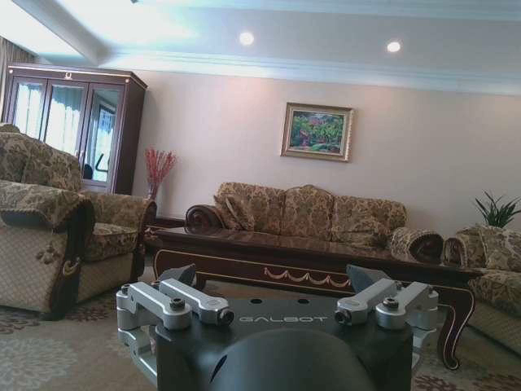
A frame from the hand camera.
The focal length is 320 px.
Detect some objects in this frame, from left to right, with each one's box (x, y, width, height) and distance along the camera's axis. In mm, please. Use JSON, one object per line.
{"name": "floral patterned sofa", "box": [0, 124, 155, 195], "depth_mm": 1623}
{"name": "beige floral carpet", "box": [0, 282, 521, 109], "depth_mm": 1340}
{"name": "floral patterned cushion", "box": [0, 180, 89, 49], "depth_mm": 1478}
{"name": "dark wooden cabinet", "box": [2, 64, 145, 130], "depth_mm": 3642}
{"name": "floral patterned cushion", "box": [20, 139, 61, 52], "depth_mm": 2147}
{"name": "floral patterned cushion", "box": [81, 191, 73, 40], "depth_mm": 2406}
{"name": "floral patterned cushion", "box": [85, 222, 53, 40], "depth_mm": 1908}
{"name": "floral patterned sofa", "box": [186, 182, 257, 81], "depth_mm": 3425}
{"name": "floral patterned cushion", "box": [216, 182, 69, 53], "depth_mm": 3458}
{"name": "floral patterned cushion", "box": [225, 196, 30, 35], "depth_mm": 3024}
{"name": "framed colorful painting", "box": [281, 103, 72, 59], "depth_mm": 3771}
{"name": "floral patterned cushion", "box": [281, 185, 54, 55], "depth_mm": 3435}
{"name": "floral patterned cushion", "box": [331, 196, 75, 50], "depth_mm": 3229}
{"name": "floral patterned cushion", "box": [389, 227, 55, 37], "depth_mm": 2743}
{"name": "floral patterned sofa", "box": [444, 225, 77, 129], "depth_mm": 2211}
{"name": "floral patterned cushion", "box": [469, 269, 52, 48], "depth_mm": 1884}
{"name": "green potted plant", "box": [475, 191, 46, 37], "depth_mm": 3262}
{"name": "floral patterned cushion", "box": [479, 226, 42, 46], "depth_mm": 2212}

